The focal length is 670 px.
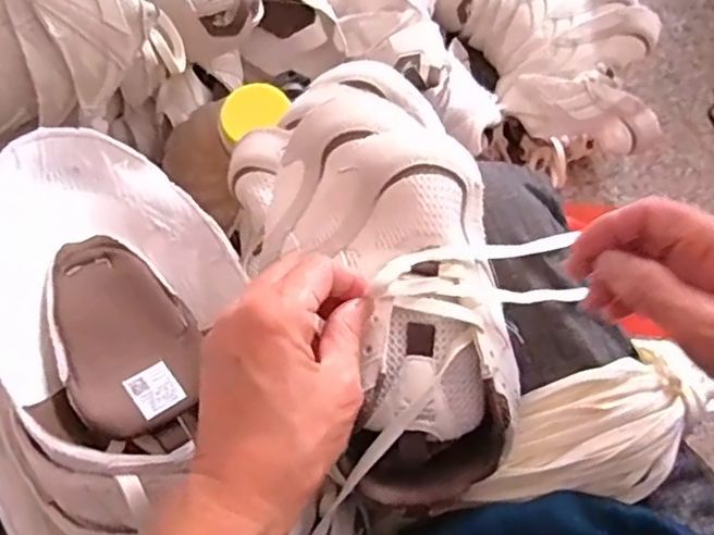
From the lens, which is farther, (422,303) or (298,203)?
(298,203)

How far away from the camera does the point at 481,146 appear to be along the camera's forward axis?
2.691 feet

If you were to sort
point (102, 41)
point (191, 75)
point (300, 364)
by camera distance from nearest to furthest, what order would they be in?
point (300, 364), point (102, 41), point (191, 75)

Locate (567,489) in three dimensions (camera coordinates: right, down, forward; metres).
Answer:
(0.125, 0.132, 0.399)

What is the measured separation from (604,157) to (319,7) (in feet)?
1.48

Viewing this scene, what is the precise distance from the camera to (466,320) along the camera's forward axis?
36.3cm

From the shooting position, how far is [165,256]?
0.41 metres

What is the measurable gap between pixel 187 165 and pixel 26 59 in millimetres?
167

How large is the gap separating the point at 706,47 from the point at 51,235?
0.94 m

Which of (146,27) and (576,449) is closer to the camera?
(576,449)

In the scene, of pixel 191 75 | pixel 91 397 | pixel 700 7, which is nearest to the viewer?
pixel 91 397

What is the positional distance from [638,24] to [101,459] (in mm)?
770

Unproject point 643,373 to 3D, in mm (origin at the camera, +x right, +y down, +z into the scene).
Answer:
(174, 64, 407)

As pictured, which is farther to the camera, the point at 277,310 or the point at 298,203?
the point at 298,203

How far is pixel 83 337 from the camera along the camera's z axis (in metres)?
0.37

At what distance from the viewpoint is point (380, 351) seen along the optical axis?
0.35 m

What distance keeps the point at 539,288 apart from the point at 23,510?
0.32m

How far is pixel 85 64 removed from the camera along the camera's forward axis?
465 millimetres

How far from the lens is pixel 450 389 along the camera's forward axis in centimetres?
36.6

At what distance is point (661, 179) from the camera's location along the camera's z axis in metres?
0.93

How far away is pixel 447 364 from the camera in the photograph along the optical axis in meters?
0.37

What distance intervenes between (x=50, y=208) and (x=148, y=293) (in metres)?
0.07

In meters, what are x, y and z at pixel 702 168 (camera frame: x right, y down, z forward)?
(0.476, -0.137, 0.925)
